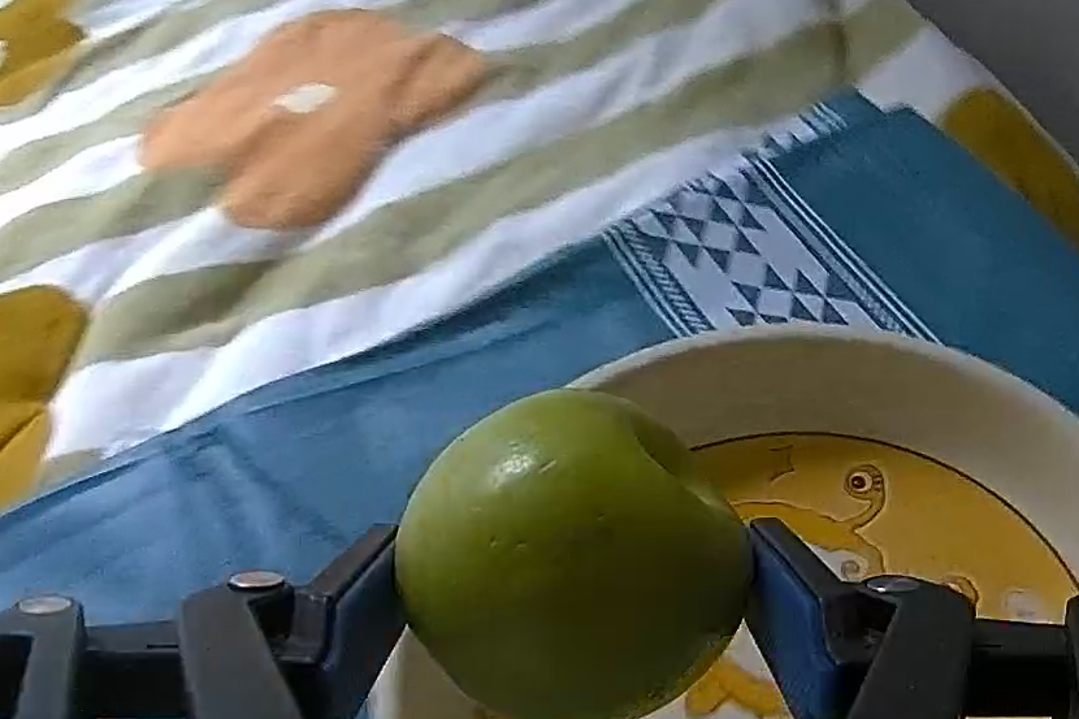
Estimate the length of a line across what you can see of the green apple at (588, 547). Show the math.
True span: about 4.5 cm
Edges: (445, 670), (692, 460)
Apparent span = sqrt((692 - 445)^2 + (670 - 460)^2) = 324 px
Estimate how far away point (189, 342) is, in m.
0.599
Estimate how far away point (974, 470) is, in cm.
25.0
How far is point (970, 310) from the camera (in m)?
0.297
